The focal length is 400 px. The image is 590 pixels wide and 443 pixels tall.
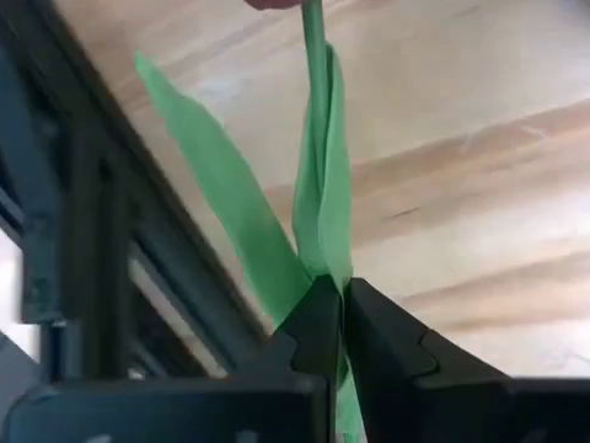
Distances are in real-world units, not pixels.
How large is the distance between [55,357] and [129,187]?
0.196 ft

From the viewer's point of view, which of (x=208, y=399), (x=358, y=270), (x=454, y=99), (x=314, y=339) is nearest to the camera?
(x=208, y=399)

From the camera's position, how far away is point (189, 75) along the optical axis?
12.8 centimetres

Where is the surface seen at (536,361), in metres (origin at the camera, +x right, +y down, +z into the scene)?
(0.107, 0.062, 0.172)

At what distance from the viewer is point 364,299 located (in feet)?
0.29

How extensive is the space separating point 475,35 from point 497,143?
0.03 metres

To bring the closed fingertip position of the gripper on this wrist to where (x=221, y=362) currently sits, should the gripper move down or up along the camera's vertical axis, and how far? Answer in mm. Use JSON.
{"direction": "down", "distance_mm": 48}

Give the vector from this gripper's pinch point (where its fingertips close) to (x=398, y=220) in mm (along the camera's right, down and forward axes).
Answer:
(25, -20, 35)

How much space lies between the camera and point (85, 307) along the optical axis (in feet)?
0.40

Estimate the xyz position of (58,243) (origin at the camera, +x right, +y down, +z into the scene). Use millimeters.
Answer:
(-70, 6, 120)

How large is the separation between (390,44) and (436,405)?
3.73 inches

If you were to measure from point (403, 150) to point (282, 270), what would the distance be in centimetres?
5.5

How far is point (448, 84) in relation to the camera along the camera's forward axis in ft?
0.37

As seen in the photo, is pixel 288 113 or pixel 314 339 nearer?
pixel 314 339

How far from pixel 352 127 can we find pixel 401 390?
87 millimetres

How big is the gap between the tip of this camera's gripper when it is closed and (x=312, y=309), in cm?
2.8

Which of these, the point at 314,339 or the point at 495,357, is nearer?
the point at 314,339

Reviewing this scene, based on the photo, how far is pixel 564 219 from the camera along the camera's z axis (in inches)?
5.08

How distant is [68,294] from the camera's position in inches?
4.64

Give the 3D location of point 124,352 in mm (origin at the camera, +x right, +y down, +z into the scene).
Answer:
(-53, 41, 125)

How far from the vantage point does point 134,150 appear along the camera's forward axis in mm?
146

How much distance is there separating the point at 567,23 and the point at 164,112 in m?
0.12

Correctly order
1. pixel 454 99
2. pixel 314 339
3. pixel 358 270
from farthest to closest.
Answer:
pixel 358 270, pixel 454 99, pixel 314 339

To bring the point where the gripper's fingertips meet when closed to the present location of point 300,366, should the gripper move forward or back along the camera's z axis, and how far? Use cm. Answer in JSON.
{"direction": "back", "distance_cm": 4.9}

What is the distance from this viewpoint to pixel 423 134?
0.403 feet

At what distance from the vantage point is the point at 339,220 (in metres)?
0.11

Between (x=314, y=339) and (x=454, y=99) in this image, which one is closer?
(x=314, y=339)
